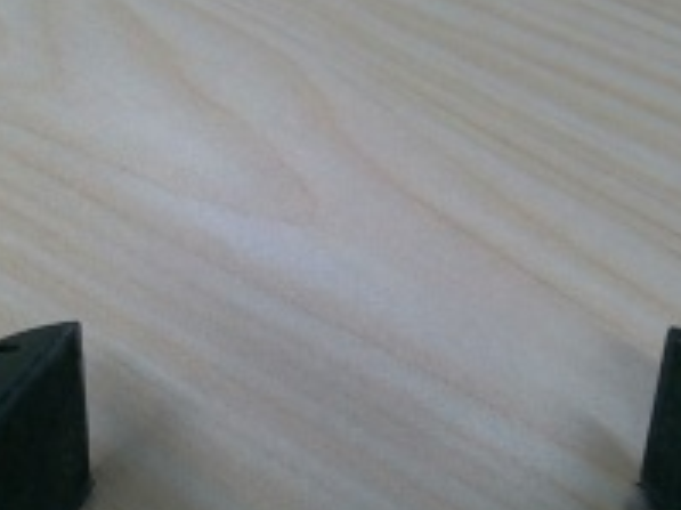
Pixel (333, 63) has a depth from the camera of 14.6 centimeters.
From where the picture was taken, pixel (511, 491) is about 10.1 centimeters away.
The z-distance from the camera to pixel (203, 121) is 13.6 centimeters.
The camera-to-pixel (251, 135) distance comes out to 13.5 centimeters.
